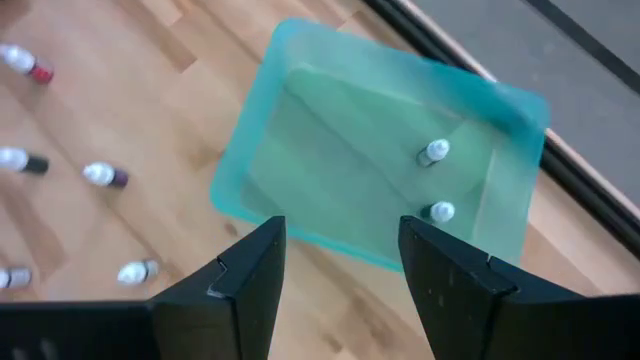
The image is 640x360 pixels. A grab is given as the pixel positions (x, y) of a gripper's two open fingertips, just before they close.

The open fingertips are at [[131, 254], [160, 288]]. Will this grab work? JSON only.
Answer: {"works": true}

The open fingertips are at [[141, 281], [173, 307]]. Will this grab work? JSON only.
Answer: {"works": false, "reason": "finger_hits_object"}

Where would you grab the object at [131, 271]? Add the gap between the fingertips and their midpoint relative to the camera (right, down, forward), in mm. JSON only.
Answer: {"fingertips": [[143, 251], [147, 291]], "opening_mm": 36, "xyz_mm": [-159, 86, 298]}

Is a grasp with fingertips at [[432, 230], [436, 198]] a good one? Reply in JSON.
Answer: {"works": true}

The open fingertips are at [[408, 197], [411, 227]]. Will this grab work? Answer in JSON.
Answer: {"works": false, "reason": "misses"}

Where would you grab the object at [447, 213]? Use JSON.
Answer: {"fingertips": [[428, 194], [438, 233]]}

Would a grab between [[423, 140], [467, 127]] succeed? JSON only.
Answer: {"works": false, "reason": "slips"}

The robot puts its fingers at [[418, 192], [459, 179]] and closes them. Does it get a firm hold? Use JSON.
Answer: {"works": false, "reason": "misses"}

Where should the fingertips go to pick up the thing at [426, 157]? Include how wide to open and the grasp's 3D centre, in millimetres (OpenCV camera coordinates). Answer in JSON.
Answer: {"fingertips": [[406, 137], [453, 173]], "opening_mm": 59, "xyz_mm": [111, -22, 325]}

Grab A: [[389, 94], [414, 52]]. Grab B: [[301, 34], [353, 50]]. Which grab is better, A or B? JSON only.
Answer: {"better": "A", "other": "finger_hits_object"}

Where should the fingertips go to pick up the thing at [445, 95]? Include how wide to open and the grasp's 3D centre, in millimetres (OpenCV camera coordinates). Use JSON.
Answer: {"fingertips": [[366, 37], [389, 94]], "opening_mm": 64, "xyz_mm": [58, -109, 316]}

